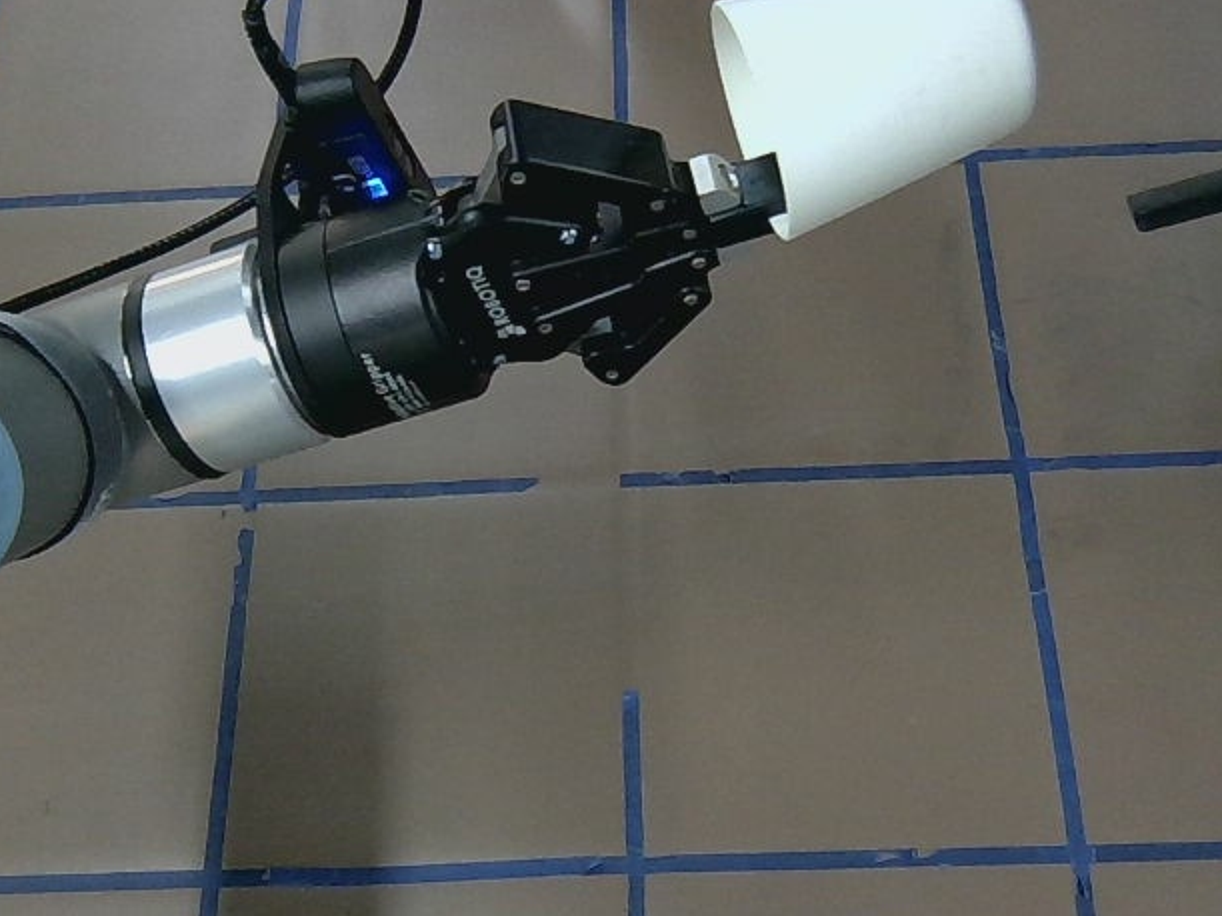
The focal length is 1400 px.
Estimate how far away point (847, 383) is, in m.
0.903
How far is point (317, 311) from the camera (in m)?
0.456
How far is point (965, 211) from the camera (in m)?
0.952
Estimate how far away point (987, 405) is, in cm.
89.5
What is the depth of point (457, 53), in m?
1.037
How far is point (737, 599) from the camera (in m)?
0.845
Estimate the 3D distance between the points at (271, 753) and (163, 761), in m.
0.064
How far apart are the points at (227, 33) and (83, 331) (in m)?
0.669
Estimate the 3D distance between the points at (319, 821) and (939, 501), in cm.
41.9
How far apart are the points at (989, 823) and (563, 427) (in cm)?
35.4
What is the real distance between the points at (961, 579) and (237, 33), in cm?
67.0
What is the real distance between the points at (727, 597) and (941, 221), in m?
0.310
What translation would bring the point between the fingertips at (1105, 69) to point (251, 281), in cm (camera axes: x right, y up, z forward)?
-26.9, -5.8, 4.1
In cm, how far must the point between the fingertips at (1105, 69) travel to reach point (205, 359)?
29.9
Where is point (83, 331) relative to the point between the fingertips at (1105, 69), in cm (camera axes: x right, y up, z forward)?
-32.7, -7.3, 4.9
